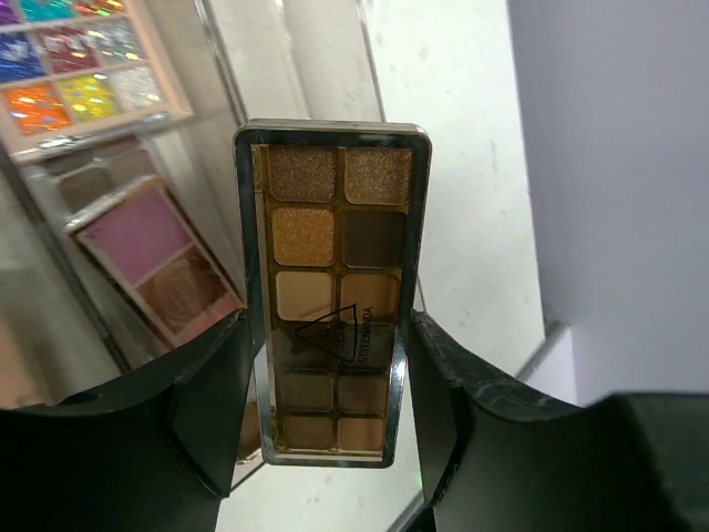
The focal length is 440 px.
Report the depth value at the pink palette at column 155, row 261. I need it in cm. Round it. 20 centimetres
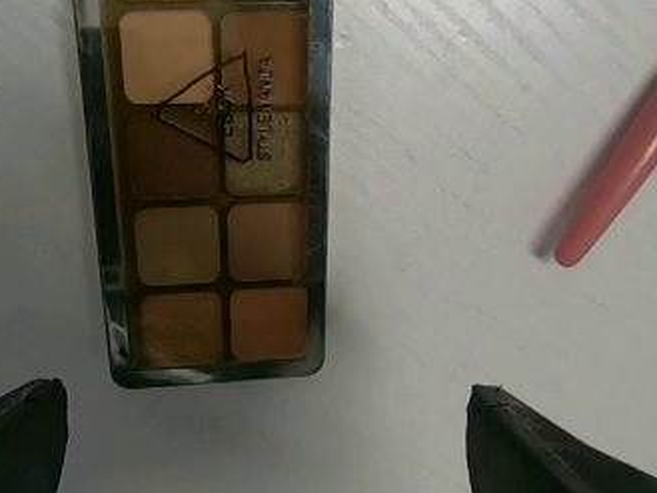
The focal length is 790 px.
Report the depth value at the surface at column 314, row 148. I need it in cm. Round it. 18 centimetres
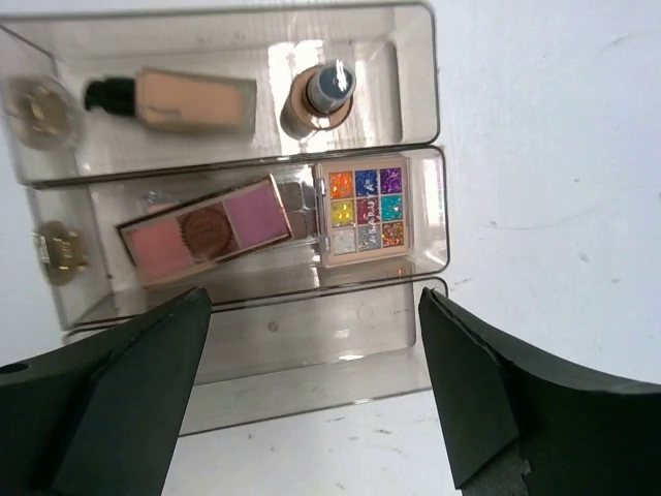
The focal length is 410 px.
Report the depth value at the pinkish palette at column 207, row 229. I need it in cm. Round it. 26 centimetres
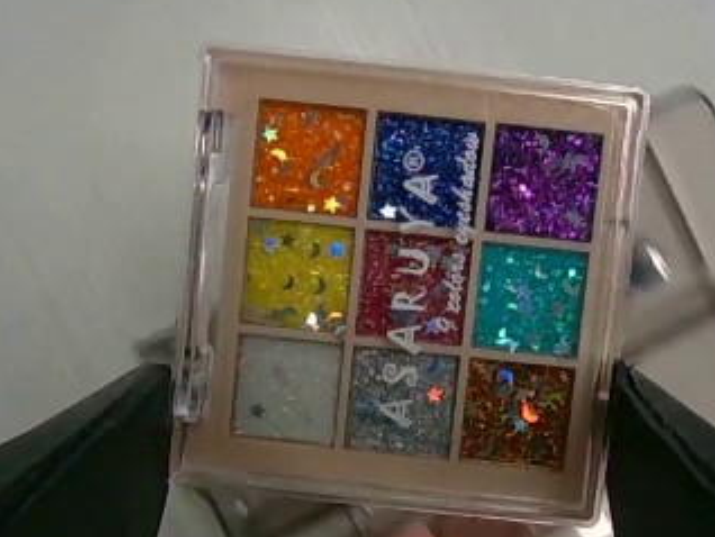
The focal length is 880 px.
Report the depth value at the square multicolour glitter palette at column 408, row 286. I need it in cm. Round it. 15 centimetres
